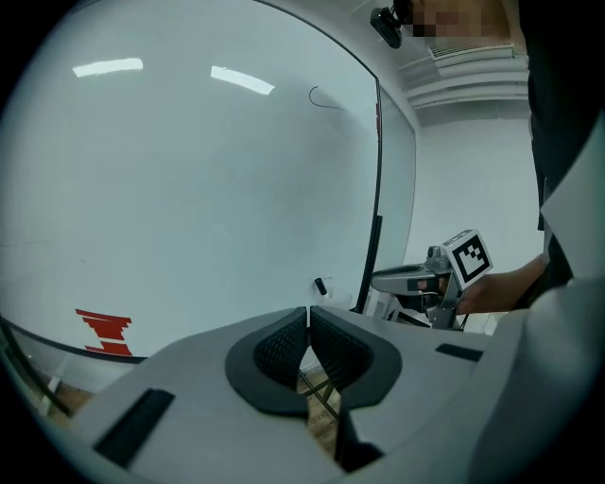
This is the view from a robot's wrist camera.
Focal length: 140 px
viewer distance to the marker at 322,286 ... 31.7 cm.
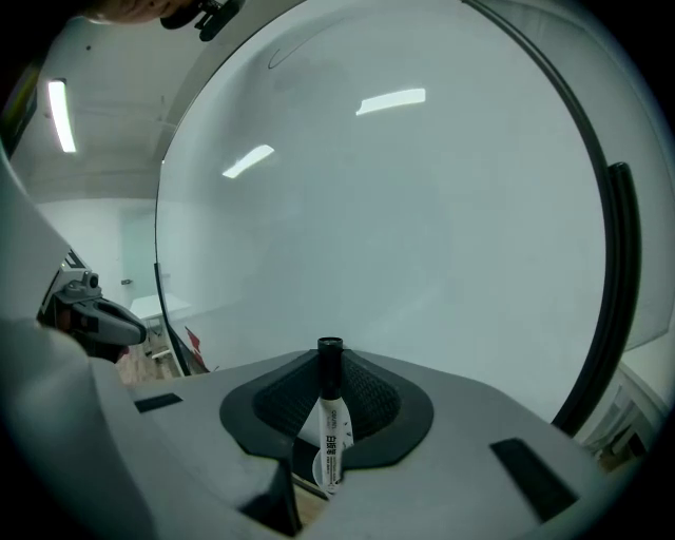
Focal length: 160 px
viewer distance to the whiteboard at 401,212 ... 8.4 cm.
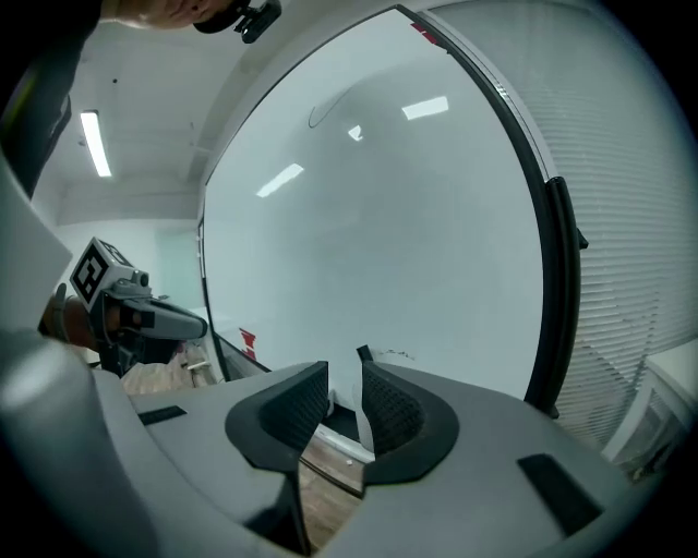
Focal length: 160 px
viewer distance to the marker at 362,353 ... 21.8 cm.
